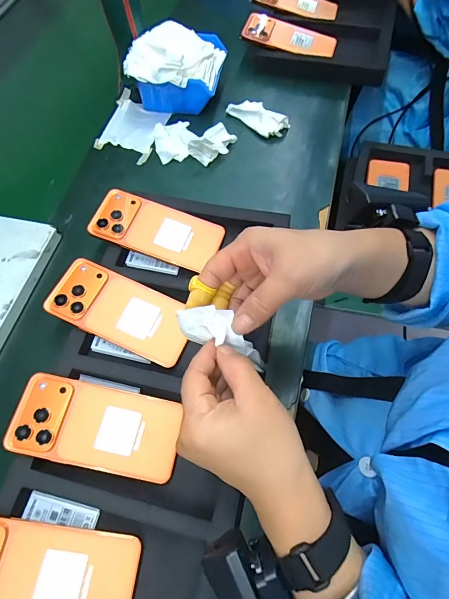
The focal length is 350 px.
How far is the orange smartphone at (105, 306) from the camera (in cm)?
40.1
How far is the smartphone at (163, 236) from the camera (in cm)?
45.1
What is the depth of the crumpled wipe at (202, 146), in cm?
54.7
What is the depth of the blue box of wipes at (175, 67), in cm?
57.4
